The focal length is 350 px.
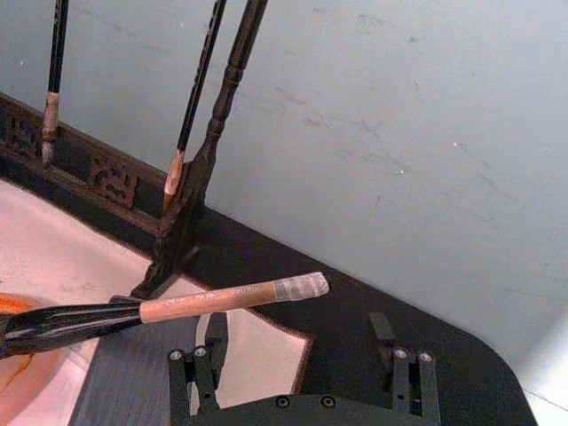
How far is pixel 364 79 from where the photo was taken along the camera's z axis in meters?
0.387

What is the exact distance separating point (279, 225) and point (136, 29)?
310 millimetres

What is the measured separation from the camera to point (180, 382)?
125mm

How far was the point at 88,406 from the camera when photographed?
0.214 metres

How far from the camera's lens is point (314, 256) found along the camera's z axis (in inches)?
18.89

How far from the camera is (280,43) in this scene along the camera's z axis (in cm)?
39.7

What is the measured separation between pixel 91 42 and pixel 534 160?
0.557 metres

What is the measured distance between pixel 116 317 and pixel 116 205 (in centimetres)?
13.3

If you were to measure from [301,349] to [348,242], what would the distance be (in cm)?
17.9

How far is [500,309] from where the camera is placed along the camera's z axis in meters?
0.439

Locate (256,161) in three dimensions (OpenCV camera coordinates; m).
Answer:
(-0.034, -0.067, 0.457)

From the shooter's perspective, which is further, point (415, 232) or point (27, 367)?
point (415, 232)

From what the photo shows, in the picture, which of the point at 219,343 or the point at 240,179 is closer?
the point at 219,343

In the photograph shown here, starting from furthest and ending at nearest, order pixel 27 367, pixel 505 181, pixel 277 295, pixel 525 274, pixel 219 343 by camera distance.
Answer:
pixel 525 274 → pixel 505 181 → pixel 27 367 → pixel 277 295 → pixel 219 343

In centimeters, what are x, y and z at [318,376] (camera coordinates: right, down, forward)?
(3.2, 14.3, 30.5)

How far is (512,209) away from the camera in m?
0.394

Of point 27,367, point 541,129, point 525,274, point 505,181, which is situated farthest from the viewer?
point 525,274

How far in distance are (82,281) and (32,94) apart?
37.6 centimetres

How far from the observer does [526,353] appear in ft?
1.476

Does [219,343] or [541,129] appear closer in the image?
[219,343]

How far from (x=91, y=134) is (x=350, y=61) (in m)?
0.380

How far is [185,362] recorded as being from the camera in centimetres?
13.5

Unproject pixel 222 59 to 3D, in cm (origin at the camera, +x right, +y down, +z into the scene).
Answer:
(-7.2, -18.6, 42.2)
